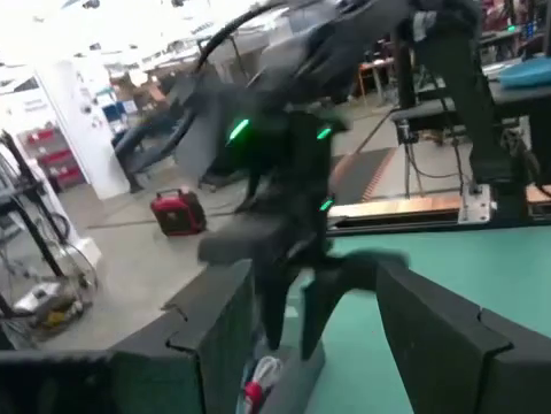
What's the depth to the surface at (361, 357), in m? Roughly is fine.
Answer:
About 0.51 m.
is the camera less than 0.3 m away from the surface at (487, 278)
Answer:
No.
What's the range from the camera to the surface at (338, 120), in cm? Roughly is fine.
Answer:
About 30 cm.
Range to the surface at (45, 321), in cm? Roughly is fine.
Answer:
About 261 cm.
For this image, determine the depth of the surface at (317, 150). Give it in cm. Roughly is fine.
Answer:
About 29 cm.
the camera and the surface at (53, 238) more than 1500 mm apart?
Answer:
Yes.
